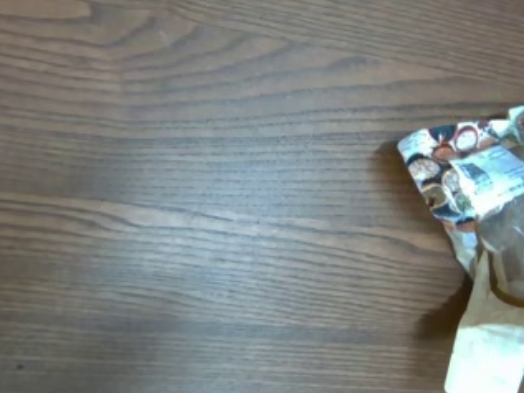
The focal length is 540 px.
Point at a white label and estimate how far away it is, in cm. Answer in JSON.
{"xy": [493, 170], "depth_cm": 38.3}
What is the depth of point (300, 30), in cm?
36.5
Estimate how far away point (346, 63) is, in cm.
37.4
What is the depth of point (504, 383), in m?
0.358
